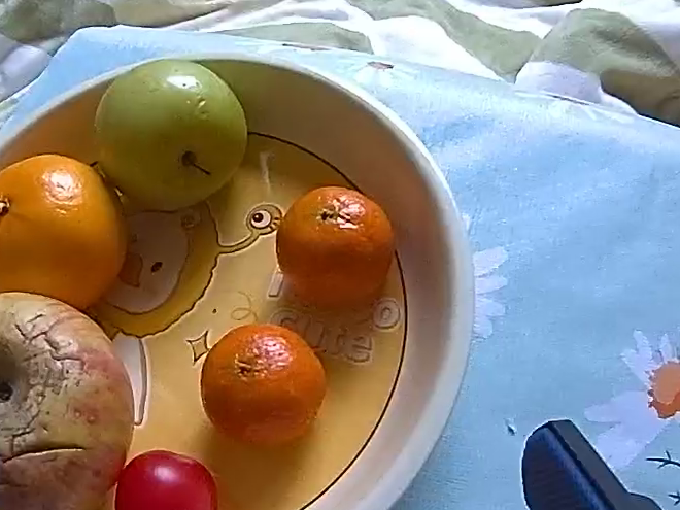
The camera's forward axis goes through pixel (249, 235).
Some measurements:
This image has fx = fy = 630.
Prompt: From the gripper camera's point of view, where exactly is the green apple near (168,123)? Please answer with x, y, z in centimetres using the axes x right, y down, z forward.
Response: (-2.8, -4.2, 20.7)

